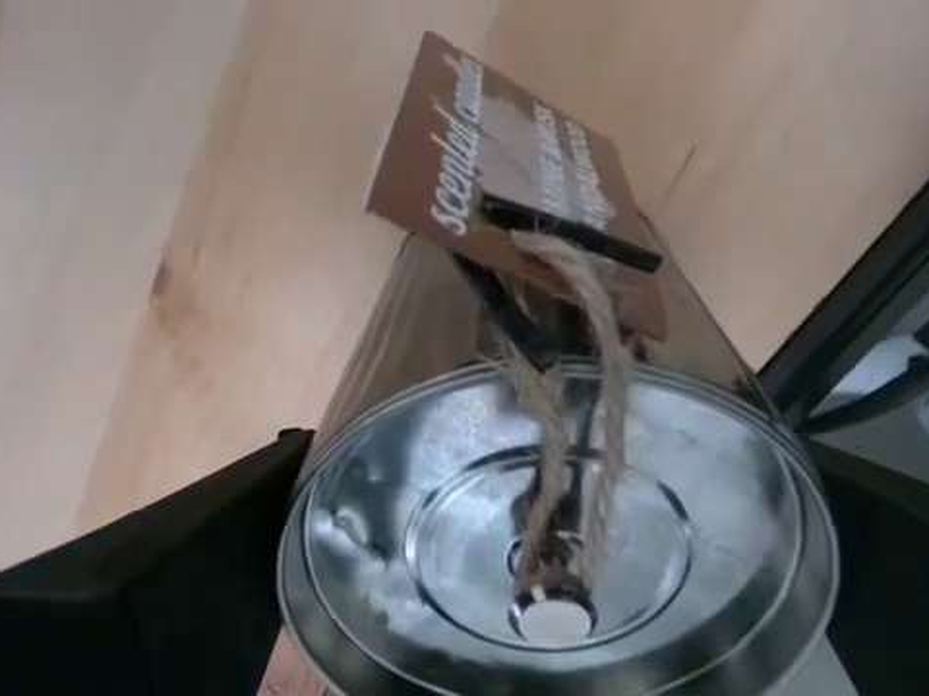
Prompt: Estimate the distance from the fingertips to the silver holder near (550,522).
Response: 2.9 centimeters

